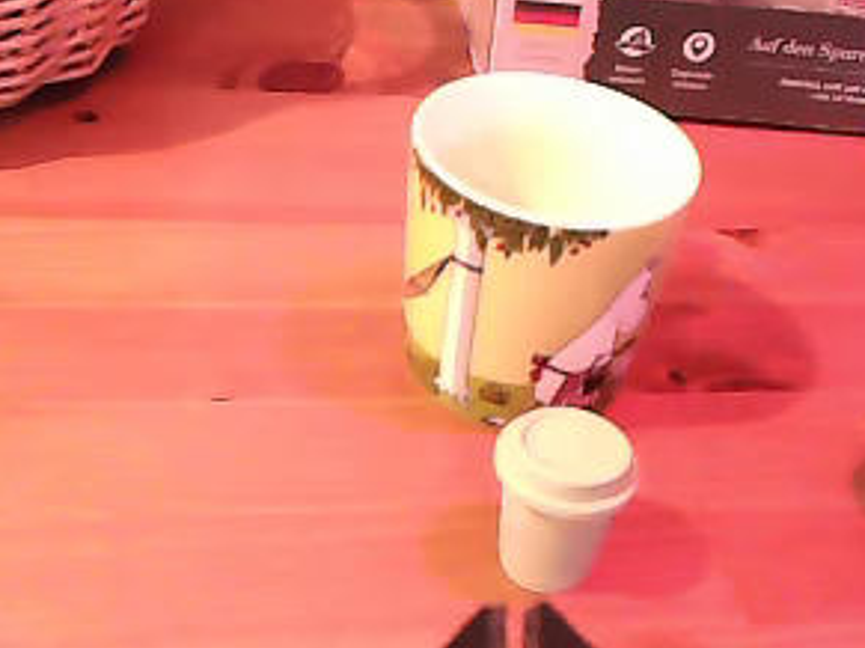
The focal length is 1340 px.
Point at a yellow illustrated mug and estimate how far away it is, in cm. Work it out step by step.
Pixel: (551, 182)
Endpoints: (405, 241), (663, 255)
Size in pixels = √((663 - 405)² + (255 - 241)²) = 258 px
Real size ≈ 7.4 cm
Depth = focal length × real size / size in pixels = 1340 × 7.4 / 258 = 38.4 cm
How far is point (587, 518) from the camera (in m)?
0.33
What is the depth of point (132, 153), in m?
0.46
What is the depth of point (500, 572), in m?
0.35
